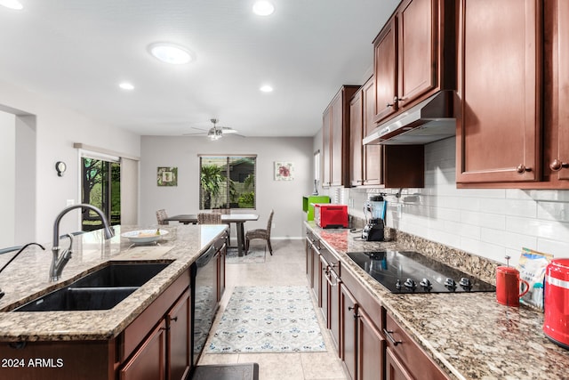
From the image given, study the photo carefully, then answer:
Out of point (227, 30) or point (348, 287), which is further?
point (227, 30)

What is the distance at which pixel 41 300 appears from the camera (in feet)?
4.08

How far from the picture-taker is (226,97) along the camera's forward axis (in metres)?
3.95

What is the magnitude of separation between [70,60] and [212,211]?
4043mm

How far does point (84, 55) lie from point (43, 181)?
7.35 ft

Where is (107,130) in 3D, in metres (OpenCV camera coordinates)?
(-3.44, -1.16, 5.62)

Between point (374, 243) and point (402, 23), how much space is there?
1578 millimetres

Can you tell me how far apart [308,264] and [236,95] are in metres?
2.42

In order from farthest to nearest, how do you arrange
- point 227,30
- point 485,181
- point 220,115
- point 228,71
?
point 220,115 > point 228,71 > point 227,30 > point 485,181

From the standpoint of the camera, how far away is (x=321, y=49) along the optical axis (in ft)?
8.47

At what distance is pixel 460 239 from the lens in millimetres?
1676

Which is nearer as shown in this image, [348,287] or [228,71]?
[348,287]

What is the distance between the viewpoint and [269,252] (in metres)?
5.78

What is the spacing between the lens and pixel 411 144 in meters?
2.10

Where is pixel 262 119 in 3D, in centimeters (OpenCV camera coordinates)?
(-40, -128, 527)

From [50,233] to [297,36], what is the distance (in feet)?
14.1

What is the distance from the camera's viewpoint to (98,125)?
5.33m

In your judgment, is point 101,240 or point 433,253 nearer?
point 433,253

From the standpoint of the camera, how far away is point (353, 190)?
383cm

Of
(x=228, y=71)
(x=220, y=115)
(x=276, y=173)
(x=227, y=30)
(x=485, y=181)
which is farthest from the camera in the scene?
(x=276, y=173)

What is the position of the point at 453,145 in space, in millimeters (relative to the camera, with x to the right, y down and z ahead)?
(1024, -269, 1752)

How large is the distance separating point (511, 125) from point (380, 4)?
1464 mm

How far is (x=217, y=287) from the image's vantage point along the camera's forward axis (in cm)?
292
